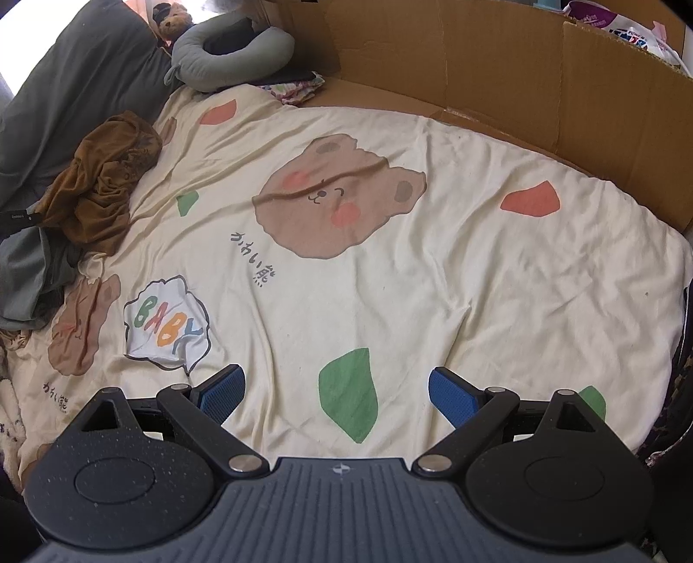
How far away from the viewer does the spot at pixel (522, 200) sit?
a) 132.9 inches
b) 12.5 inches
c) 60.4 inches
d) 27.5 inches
b

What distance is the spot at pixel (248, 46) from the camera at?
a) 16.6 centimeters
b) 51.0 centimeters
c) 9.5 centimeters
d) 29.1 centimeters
b

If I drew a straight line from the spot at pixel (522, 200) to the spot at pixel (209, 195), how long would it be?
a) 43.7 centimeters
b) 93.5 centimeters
a

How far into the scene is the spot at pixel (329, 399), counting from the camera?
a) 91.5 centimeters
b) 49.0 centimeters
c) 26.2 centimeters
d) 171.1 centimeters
c

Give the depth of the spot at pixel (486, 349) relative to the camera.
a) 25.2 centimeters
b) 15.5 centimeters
a

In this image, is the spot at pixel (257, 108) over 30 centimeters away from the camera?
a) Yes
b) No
a

